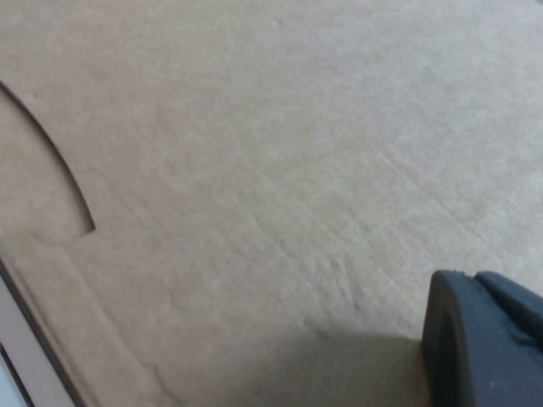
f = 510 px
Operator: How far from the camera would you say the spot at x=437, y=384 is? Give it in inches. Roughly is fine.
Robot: 4 in or so.
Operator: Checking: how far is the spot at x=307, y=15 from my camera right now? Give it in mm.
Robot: Maybe 191 mm.
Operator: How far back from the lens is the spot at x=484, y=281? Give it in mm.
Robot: 102 mm from the camera.
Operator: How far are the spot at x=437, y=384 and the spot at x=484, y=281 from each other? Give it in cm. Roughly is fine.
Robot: roughly 2 cm
